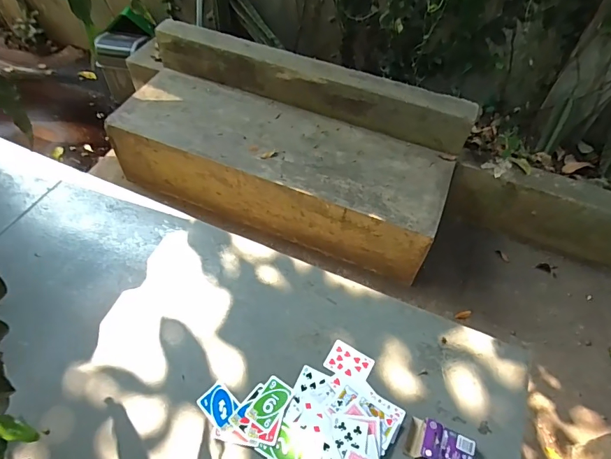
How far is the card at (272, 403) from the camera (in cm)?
75.1
